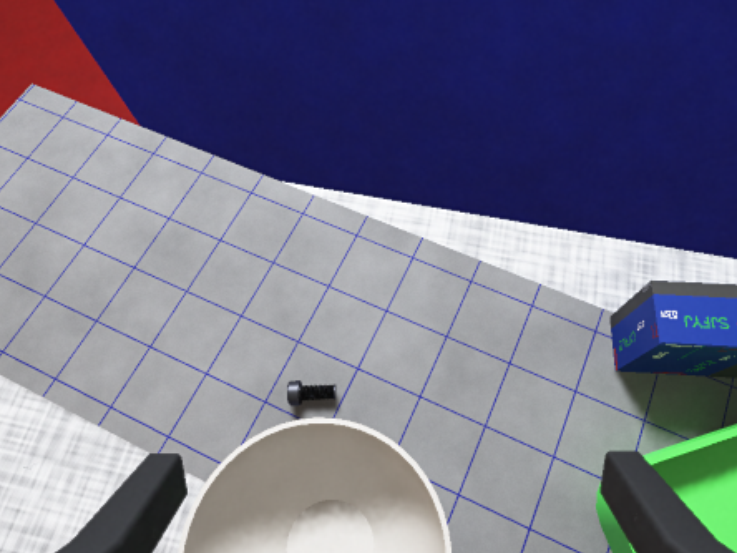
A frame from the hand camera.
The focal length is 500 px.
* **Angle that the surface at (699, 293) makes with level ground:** 1°
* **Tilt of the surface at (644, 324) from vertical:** 0°
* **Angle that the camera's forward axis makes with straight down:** 25°
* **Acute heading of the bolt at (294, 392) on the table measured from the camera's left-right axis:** 1°
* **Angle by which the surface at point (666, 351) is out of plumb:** 1°
